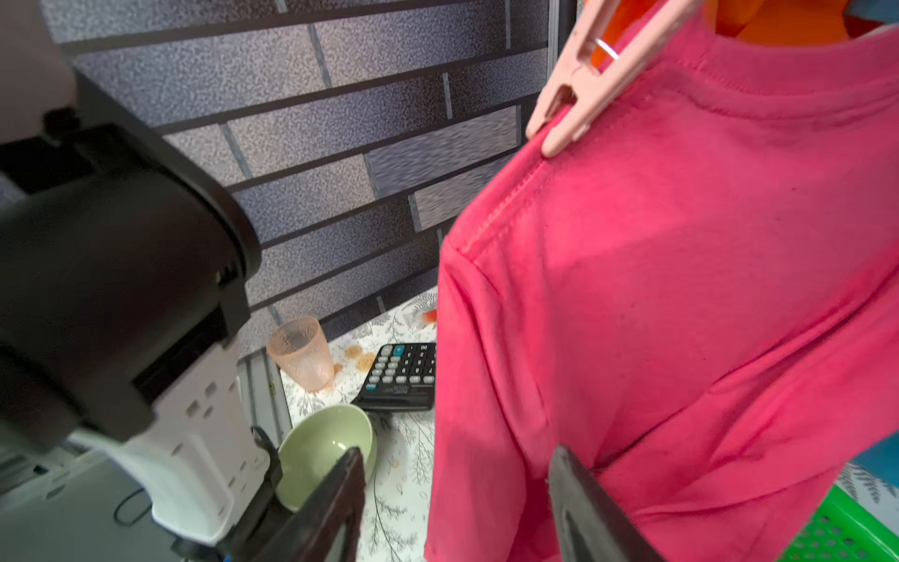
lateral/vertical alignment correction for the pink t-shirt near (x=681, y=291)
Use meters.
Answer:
0.132 m to the right and 0.001 m up
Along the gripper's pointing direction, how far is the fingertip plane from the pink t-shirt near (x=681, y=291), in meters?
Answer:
0.102 m
